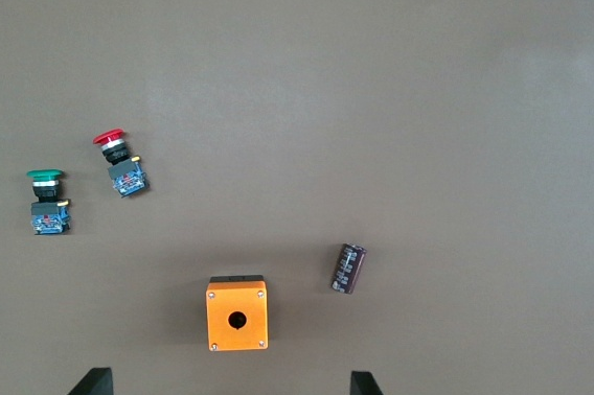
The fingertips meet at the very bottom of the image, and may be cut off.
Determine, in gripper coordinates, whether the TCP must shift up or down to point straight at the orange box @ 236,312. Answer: down
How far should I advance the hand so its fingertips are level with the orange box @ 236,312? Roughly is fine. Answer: 33 cm
